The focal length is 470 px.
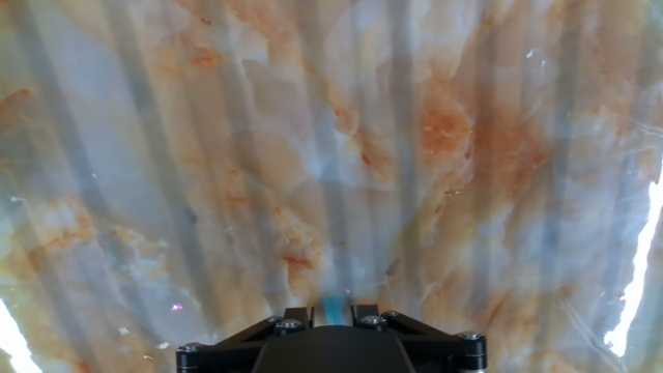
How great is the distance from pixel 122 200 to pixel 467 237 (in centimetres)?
18.6

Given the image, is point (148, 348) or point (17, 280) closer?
point (17, 280)

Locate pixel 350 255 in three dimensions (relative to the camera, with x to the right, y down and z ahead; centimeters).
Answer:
(0.8, 3.5, 26.5)

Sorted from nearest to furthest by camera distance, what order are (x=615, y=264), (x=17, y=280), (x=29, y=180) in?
(x=29, y=180)
(x=17, y=280)
(x=615, y=264)

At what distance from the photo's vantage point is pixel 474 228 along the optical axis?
263 mm

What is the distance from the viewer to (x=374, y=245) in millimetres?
263

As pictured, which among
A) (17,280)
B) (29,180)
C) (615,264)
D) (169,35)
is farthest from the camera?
(615,264)

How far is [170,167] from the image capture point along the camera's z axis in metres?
0.233

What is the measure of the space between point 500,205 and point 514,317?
0.274 feet

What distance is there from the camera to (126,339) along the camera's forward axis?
280 mm

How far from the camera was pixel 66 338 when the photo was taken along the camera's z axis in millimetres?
276

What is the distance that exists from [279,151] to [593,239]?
188 millimetres

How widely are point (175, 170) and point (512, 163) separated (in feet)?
0.568

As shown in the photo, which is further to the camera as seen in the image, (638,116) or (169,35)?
(638,116)

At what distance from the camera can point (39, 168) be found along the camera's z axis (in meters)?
0.228

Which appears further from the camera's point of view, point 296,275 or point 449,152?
point 296,275

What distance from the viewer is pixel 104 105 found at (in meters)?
0.217

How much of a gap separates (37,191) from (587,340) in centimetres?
33.8

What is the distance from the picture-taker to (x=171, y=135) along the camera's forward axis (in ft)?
0.740

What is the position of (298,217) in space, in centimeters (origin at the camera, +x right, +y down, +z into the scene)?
(-2.0, 1.3, 25.2)

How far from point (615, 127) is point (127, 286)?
10.81 inches

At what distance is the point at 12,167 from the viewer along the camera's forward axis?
0.745 ft

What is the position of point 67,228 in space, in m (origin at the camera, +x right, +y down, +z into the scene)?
(-0.139, 0.018, 0.244)
